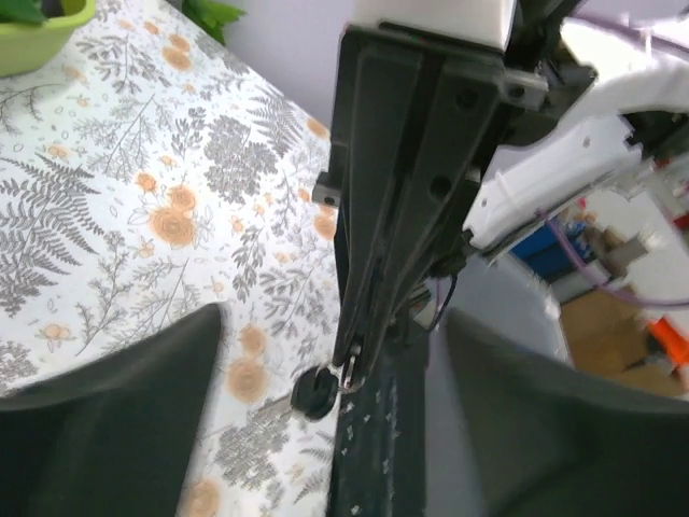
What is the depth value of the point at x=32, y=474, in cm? 6.1 centimeters
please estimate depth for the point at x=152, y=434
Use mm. 96 millimeters
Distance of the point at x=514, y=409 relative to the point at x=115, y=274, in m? 0.359 meters
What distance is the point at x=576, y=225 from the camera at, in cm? 242.0 centimeters
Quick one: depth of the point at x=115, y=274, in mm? 366 millimeters
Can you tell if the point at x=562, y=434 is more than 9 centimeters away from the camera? no
